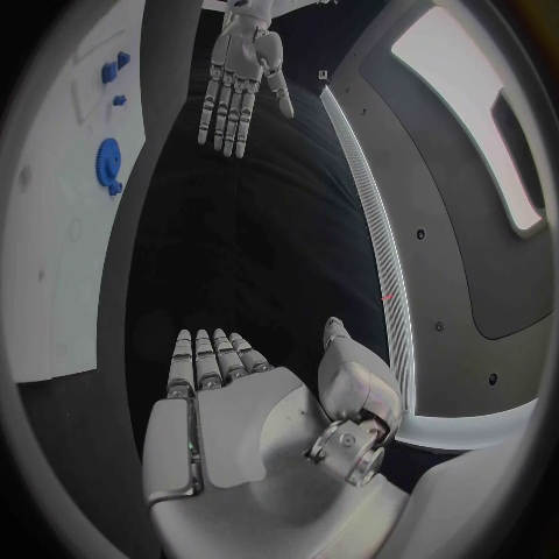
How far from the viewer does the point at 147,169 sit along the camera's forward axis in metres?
0.293

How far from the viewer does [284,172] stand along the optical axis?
0.985 metres

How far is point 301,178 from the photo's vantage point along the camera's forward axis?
1.046 metres

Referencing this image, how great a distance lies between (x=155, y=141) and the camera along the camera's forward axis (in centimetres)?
29.2

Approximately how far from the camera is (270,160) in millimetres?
932
